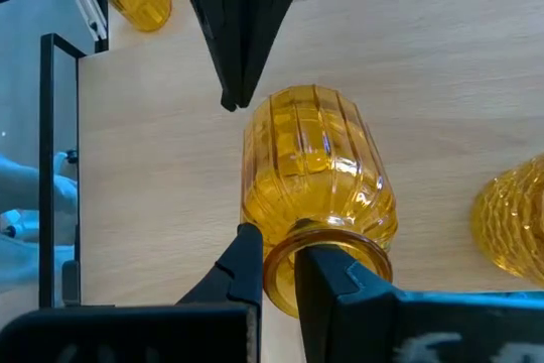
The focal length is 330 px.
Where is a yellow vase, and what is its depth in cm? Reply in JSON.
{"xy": [316, 192], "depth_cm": 10.1}
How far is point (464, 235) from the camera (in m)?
0.182
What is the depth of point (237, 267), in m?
0.073
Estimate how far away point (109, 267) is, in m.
0.241
